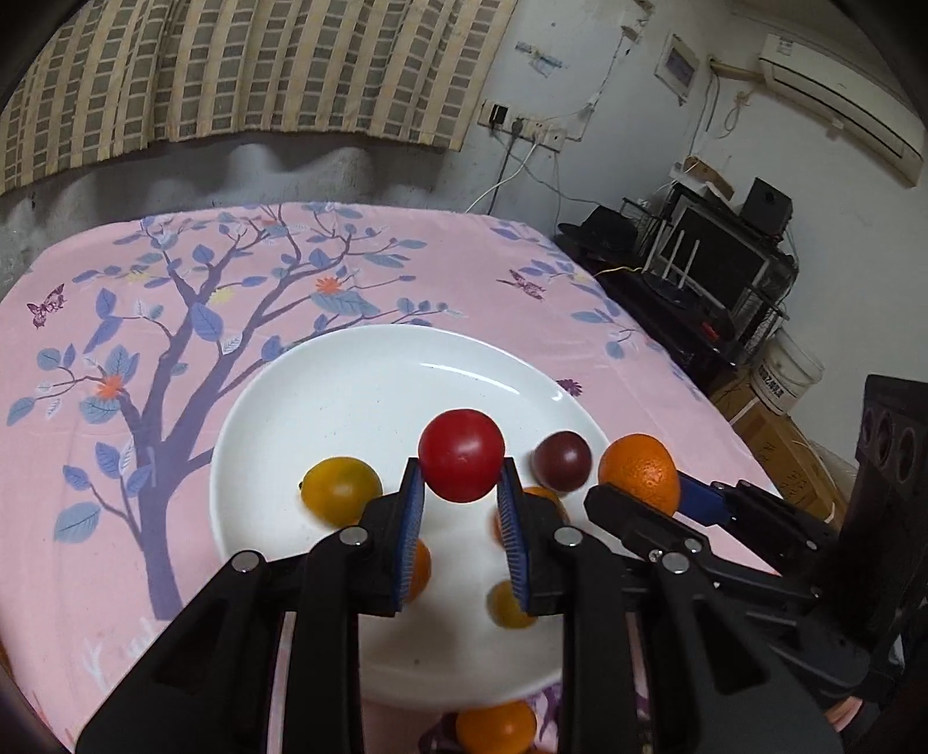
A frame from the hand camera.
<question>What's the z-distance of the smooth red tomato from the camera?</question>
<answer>10.7cm</answer>
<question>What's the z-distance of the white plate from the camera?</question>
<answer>22.2cm</answer>
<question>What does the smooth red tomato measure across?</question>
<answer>2.8cm</answer>
